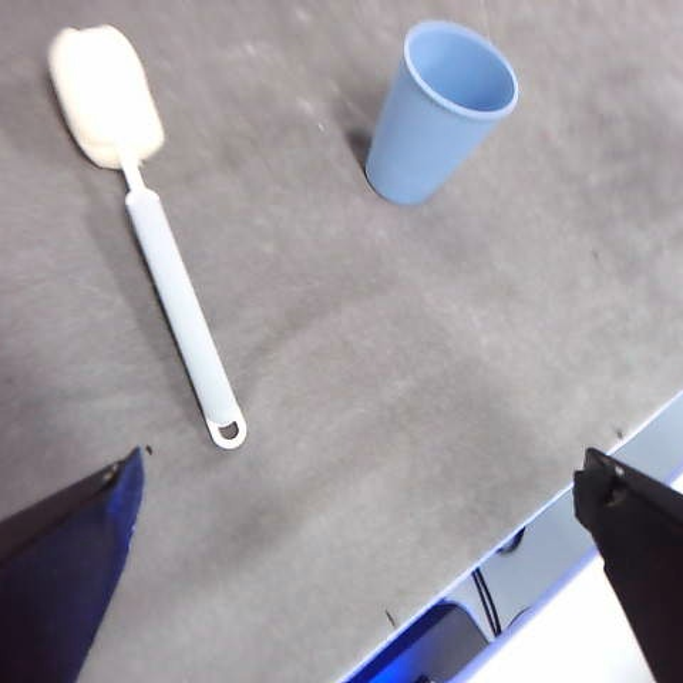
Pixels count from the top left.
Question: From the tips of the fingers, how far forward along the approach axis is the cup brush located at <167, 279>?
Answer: 24.8 centimeters.

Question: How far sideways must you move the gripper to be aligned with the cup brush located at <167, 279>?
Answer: 11.4 centimeters to the left.

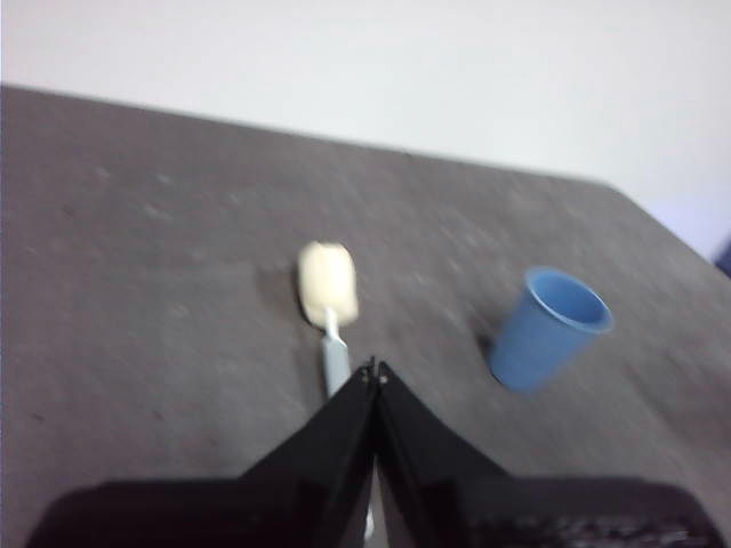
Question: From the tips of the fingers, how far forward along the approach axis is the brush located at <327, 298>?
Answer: 32.8 centimeters.

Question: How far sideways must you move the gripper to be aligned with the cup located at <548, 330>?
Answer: 15.4 centimeters to the right.

